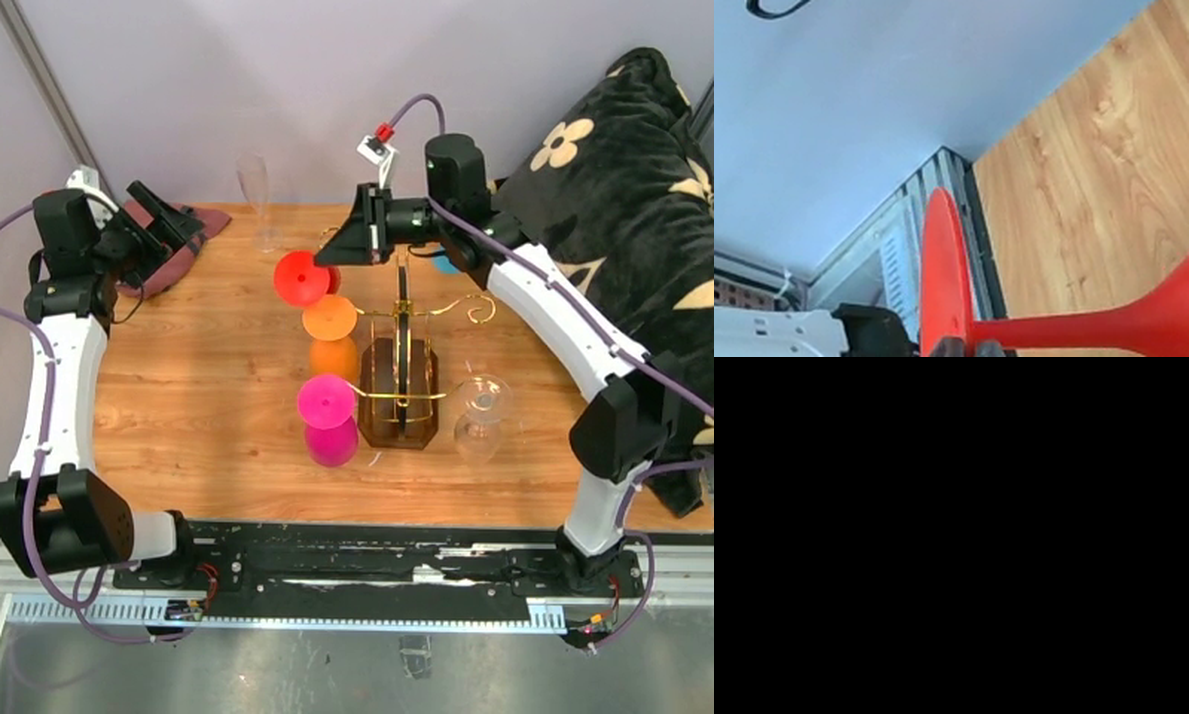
Which of point (x=760, y=109) and point (x=812, y=349) is at the greater distance from the camera?
[A] point (x=812, y=349)
[B] point (x=760, y=109)
-> B
What distance separates point (x=1186, y=33) from the camera?
[A] 0.62 metres
[B] 1.19 metres
-> A
What is the true 3D distance from point (x=1110, y=42) to point (x=1186, y=33)?
[A] 0.16 metres
[B] 0.05 metres
[C] 0.03 metres
[D] 0.09 metres
-> D
Checking: how far is point (x=1122, y=26) from my camera right now?
[A] 0.30 metres
[B] 0.70 metres
[C] 0.46 metres
-> B
Which is closer: point (x=1151, y=174), point (x=881, y=117)?
[A] point (x=1151, y=174)
[B] point (x=881, y=117)
-> A
